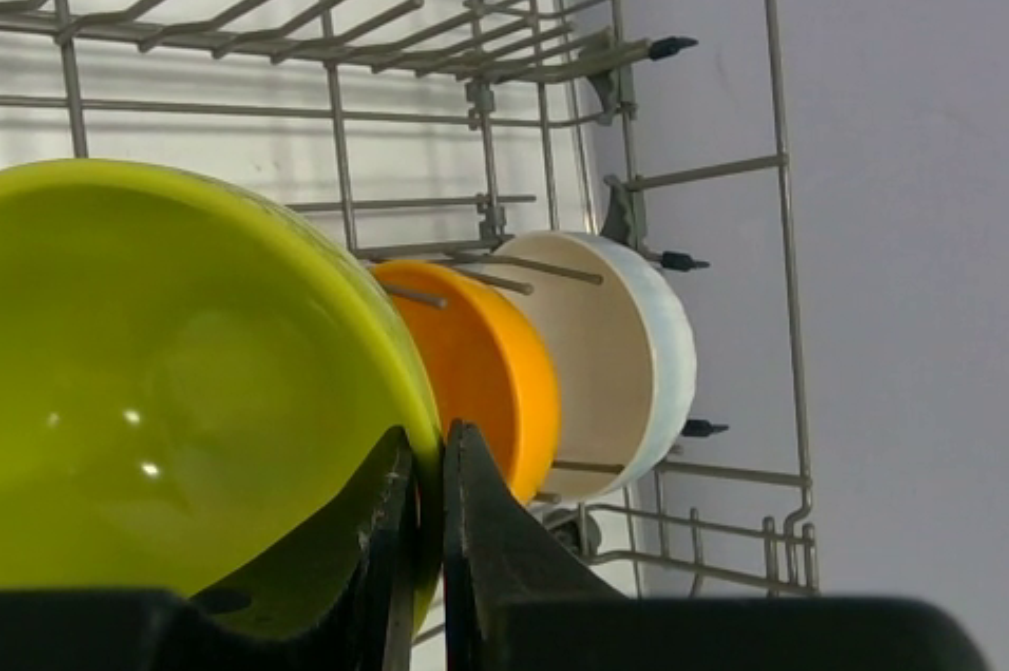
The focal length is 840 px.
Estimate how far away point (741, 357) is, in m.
0.509
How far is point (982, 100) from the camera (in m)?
0.398
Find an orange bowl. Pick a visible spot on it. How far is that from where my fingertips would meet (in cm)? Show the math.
Where the fingertips would meet: pixel (435, 441), depth ≈ 14.9 cm
Orange bowl: pixel (471, 370), depth ≈ 28.6 cm
Forward = object depth - fingertip depth = 28.6 - 14.9 = 13.7 cm
Right of the fingertips ≈ 0.8 cm
Down from the fingertips ≈ -0.6 cm
Total distance = sqrt(forward^2 + right^2 + down^2) = sqrt(13.7^2 + 0.8^2 + (-0.6)^2) = 13.7 cm
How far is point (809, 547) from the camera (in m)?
0.379
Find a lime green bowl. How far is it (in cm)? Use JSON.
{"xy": [102, 391], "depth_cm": 18.4}
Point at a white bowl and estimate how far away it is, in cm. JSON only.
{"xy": [619, 359], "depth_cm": 32.5}
